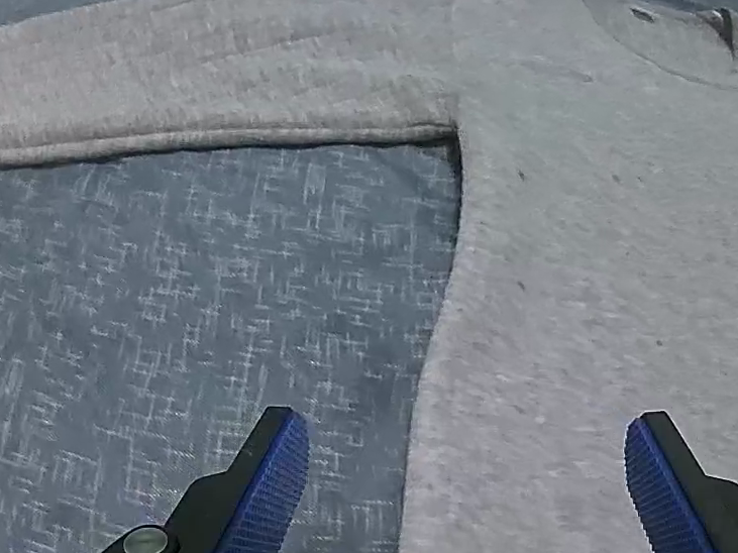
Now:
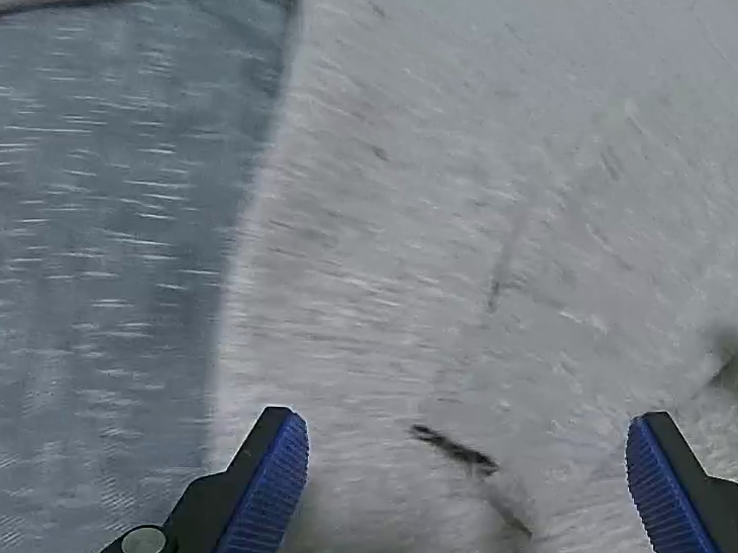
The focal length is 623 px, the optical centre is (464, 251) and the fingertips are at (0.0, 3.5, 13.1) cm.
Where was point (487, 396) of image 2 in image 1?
[591, 459]
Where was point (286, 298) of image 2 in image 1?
[460, 388]
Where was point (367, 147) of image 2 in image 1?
[514, 282]
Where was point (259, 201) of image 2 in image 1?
[443, 322]
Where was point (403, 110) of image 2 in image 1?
[538, 251]
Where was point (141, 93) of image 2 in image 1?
[342, 228]
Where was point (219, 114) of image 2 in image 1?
[403, 249]
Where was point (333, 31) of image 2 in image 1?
[492, 196]
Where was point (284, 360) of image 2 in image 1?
[459, 431]
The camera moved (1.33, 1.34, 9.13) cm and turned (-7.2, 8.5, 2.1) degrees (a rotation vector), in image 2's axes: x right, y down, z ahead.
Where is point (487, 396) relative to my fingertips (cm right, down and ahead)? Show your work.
Same point in image 1: (591, 459)
Lens distortion: too large to triangulate
Estimated depth ≈ 20.0 cm
Right of the camera = (x - centre x) · depth / focal length = (487 - 464) · 20.0 / 623 = 0.7 cm
Down from the camera = (y - centre y) · depth / focal length = (396 - 251) · 20.0 / 623 = 4.7 cm
From the fingertips = (right, down, depth) - fingertips = (0.7, 4.7, 20.0) - (0.0, 3.5, 13.1) = (0.7, 1.2, 6.9) cm
Between the fingers? no
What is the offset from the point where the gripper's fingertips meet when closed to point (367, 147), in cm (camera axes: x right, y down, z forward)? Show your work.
Same point in image 1: (514, 282)
Lens distortion: small
Without the rotation = (514, 282) rotated by (7.2, -8.5, -2.1) degrees = (421, 203)
Shift in y = 203 - 147 = 56 px
Pixels from centre = 203 - 251 = -48 px
Depth = (focal length · move down - pixels from centre · move ahead) / shift = (623 · 1.34 - (-48) · 9.13) / 56 = (834.82 - (-438.24)) / 56 = 1273.06 / 56 = 22.7 cm
Right of the camera = (x - centre x) · depth / focal length = (367 - 464) · 22.7 / 623 = -3.5 cm
Down from the camera = (y - centre y) · depth / focal length = (147 - 251) · 22.7 / 623 = -3.8 cm
From the fingertips = (right, down, depth) - fingertips = (-3.5, -3.8, 22.7) - (0.0, 3.5, 13.1) = (-3.5, -7.3, 9.6) cm
Between the fingers? no
